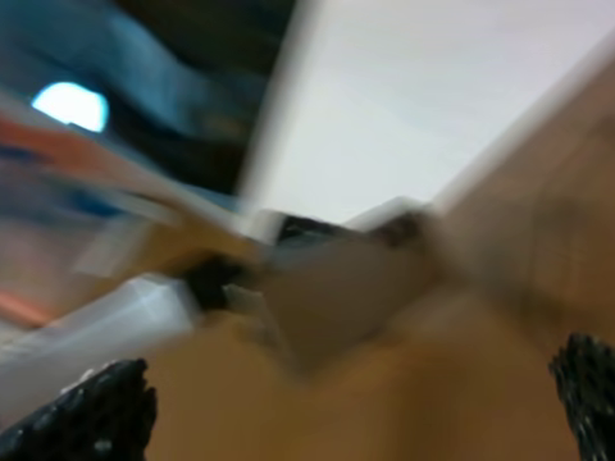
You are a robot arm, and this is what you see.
Checking: how far is the surface at (415,131) from the surface at (42,176) in centimeters? Use a full sentence.
The Euclidean distance from the surface at (415,131) to the surface at (42,176) measures 135.3 cm.
hey which is further back, the surface at (273,188) or the surface at (590,191)
Use a full sentence.
Of the surface at (273,188) and the surface at (590,191), the more remote from the camera is the surface at (273,188).
What distance is the surface at (42,176) from the camera at in centimeters? Use a full sentence.
The distance between the lens and the surface at (42,176) is 149.0 cm.
Which is nearer to us in this shot, the surface at (440,421) or the surface at (415,131)? Use a full sentence.
Of the surface at (440,421) and the surface at (415,131), the lower depth value goes to the surface at (440,421).
